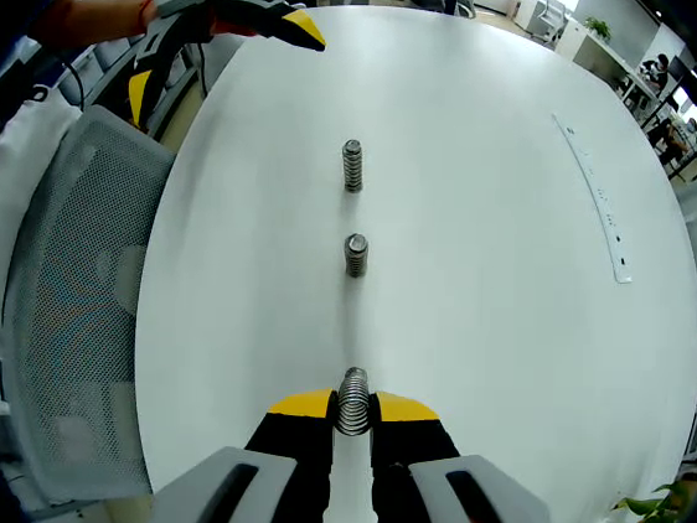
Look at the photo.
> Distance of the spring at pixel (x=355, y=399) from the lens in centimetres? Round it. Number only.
10
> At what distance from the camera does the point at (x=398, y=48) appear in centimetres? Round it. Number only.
34
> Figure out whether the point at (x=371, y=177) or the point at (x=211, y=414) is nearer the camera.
point at (x=211, y=414)
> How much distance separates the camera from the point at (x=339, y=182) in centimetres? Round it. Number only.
24
